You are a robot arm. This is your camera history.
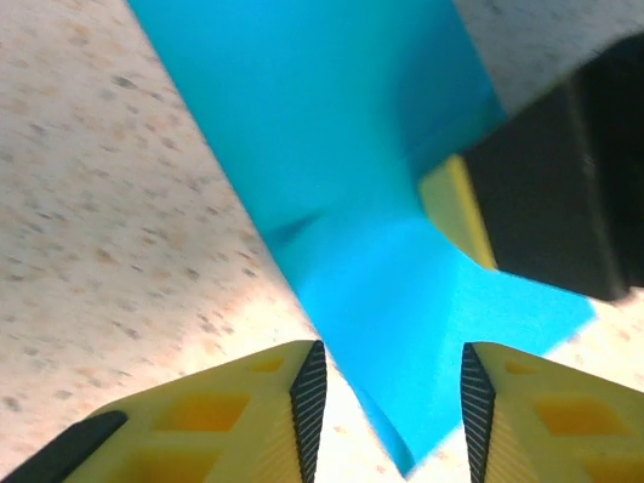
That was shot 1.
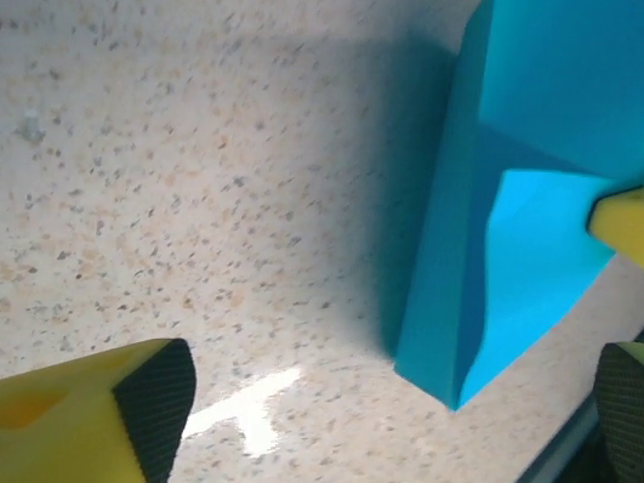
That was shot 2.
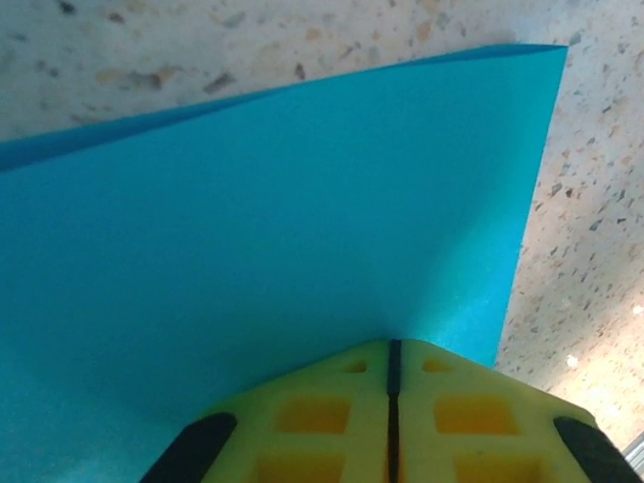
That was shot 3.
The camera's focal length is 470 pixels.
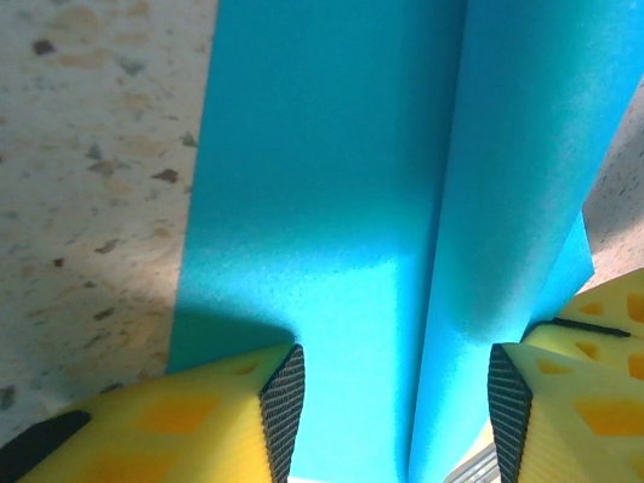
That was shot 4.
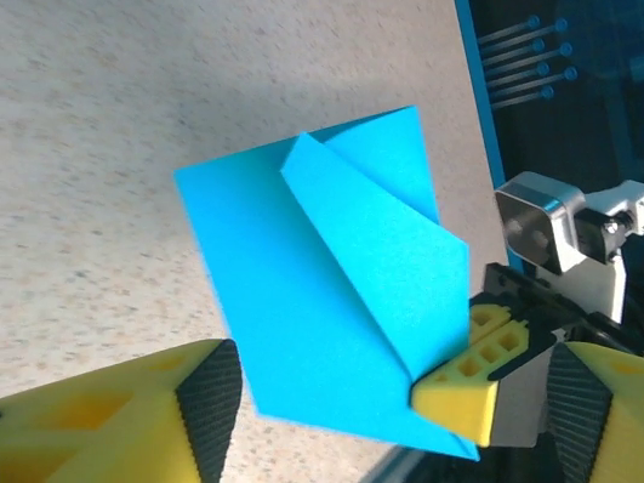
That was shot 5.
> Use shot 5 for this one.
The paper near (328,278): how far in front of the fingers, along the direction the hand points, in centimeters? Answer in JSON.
{"value_cm": 8.0}
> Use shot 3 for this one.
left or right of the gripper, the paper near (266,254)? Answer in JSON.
{"value": "left"}
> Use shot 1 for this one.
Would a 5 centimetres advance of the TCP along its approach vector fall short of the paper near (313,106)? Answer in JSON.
{"value": true}
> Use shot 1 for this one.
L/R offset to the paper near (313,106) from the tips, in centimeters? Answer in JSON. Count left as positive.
{"left_cm": 2.7}
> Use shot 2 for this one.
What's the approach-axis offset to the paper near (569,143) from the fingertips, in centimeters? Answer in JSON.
{"value_cm": 10.7}
